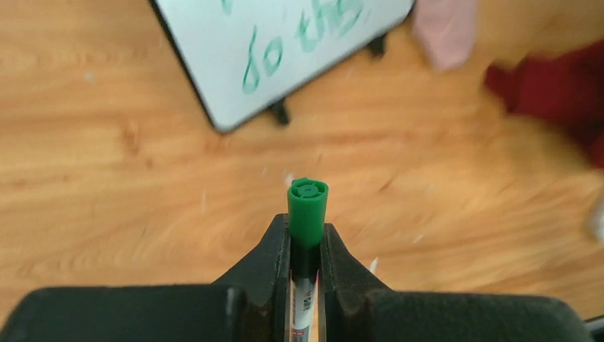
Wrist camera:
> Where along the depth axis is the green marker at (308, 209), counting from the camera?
4.5 inches
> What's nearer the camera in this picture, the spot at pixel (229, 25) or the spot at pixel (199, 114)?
the spot at pixel (229, 25)
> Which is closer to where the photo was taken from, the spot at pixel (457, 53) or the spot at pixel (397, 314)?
the spot at pixel (397, 314)
